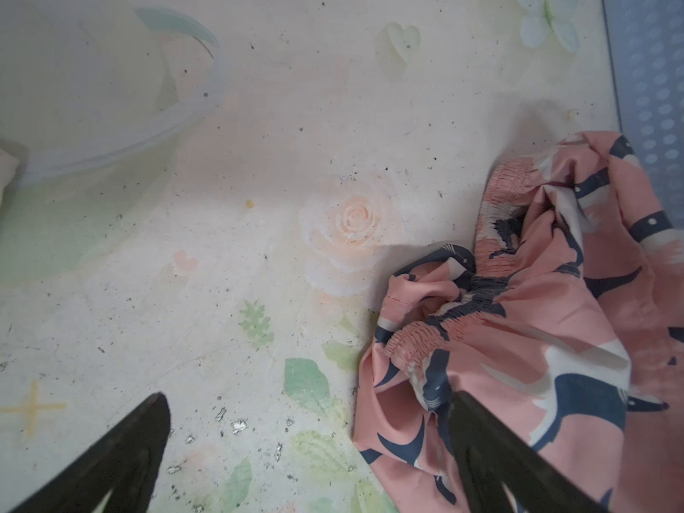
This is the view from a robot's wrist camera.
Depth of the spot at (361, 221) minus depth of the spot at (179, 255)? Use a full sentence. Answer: The extra depth of the spot at (361, 221) over the spot at (179, 255) is 2.1 inches.
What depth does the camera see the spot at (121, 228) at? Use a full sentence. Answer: The range from the camera to the spot at (121, 228) is 6.9 inches.
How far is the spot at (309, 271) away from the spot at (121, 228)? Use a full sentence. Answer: As the crow flies, the spot at (309, 271) to the spot at (121, 228) is 5.2 inches.
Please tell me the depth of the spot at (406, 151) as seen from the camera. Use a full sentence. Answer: Looking through the camera, the spot at (406, 151) is about 10.2 inches away.
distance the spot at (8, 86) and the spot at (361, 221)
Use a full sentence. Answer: From the spot at (8, 86) to the spot at (361, 221) it is 9.7 inches.
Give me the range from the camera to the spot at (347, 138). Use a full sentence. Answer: The distance between the lens and the spot at (347, 138) is 9.4 inches.
